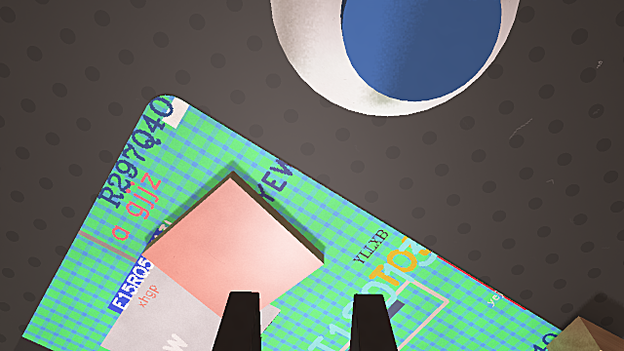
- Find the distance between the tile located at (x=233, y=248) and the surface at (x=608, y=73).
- 204 mm.
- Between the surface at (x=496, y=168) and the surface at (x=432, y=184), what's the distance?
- 33 mm.
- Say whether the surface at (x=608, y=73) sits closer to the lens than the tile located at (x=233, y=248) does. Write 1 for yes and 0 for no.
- 1
